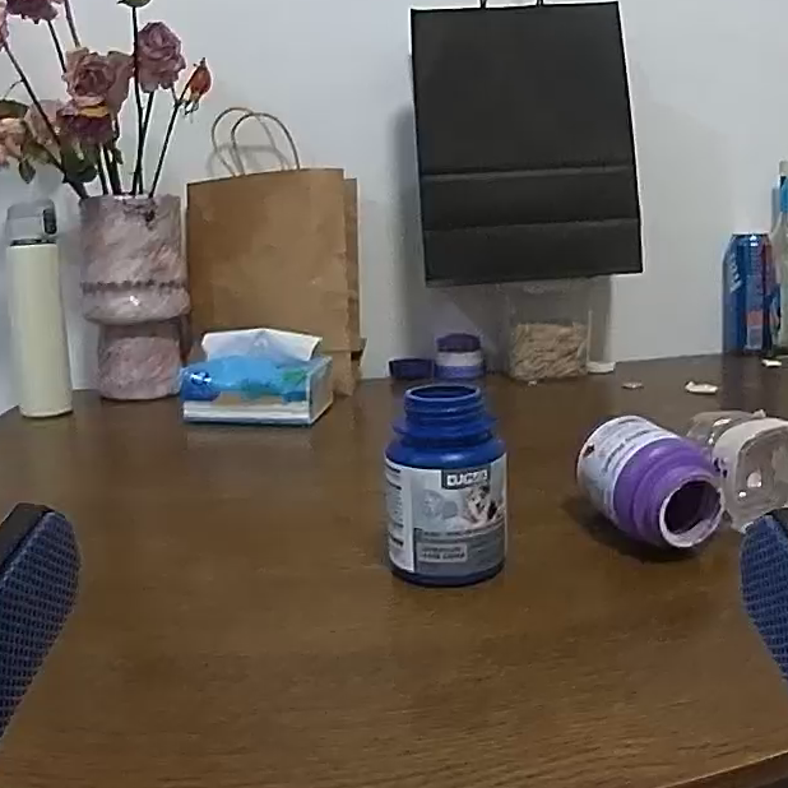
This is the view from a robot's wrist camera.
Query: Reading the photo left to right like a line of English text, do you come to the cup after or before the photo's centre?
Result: after
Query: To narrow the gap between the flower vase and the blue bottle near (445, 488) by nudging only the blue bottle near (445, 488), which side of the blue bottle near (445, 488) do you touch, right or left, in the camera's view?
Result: right
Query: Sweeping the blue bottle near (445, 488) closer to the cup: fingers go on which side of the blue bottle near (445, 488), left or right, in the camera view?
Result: left
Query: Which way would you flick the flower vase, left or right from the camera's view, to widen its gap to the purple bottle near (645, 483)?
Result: left
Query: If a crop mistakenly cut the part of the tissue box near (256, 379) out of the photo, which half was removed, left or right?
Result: left
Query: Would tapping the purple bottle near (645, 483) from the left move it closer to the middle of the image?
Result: no
